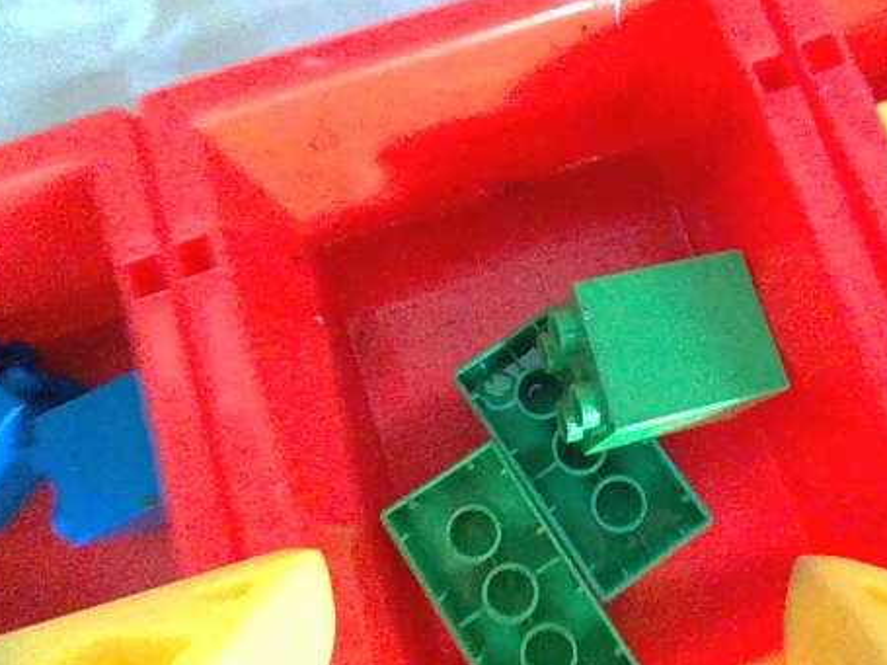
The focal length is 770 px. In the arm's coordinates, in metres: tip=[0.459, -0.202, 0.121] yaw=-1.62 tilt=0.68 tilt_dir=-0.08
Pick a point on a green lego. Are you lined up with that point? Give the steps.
Green lego: at (546, 652)
Spot straight below the gripper: (550, 543)
Offset right in the picture ≈ -0.001 m
Offset up in the picture ≈ -0.024 m
Picture right, in the arm's axes = (cos(yaw), sin(yaw)) = (cos(-1.62), sin(-1.62)) = (-0.049, -0.999)
Picture up, in the arm's axes = (-sin(yaw), cos(yaw)) = (0.999, -0.049)
Move = offset right × picture right + offset up × picture up = -0.001 × (-0.049, -0.999) + (-0.024) × (0.999, -0.049) = (-0.024, 0.002) m
Target = tip + move = (0.459, -0.202) + (-0.024, 0.002) = (0.435, -0.200) m
Length of the move = √((-0.024)² + 0.002²) = 0.024 m
Lined up (within 0.02 m)? 0.024 ≥ 0.02, so no
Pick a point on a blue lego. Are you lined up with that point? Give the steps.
Blue lego: at (90, 443)
Spot straight below the gripper: (550, 543)
Offset right in the picture ≈ -0.106 m
Offset up in the picture ≈ 0.022 m
Picture right, in the arm's axes = (cos(yaw), sin(yaw)) = (cos(-1.62), sin(-1.62)) = (-0.049, -0.999)
Picture up, in the arm's axes = (-sin(yaw), cos(yaw)) = (0.999, -0.049)
Move = offset right × picture right + offset up × picture up = -0.106 × (-0.049, -0.999) + 0.022 × (0.999, -0.049) = (0.027, 0.105) m
Target = tip + move = (0.459, -0.202) + (0.027, 0.105) = (0.486, -0.097) m
Length of the move = √(0.027² + 0.105²) = 0.108 m
Lined up (within 0.02 m)? 0.108 ≥ 0.02, so no
